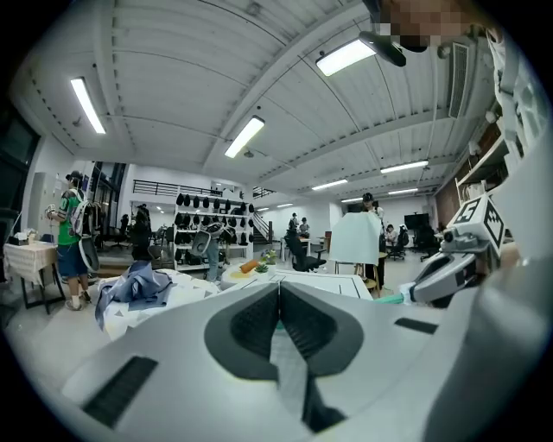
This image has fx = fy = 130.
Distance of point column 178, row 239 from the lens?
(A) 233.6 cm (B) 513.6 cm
A
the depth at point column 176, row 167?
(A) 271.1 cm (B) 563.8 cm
A
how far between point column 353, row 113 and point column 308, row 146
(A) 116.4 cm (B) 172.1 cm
A
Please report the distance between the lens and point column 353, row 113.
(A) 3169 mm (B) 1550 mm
B
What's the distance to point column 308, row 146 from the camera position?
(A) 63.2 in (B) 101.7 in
B
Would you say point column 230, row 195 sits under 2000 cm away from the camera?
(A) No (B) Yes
B
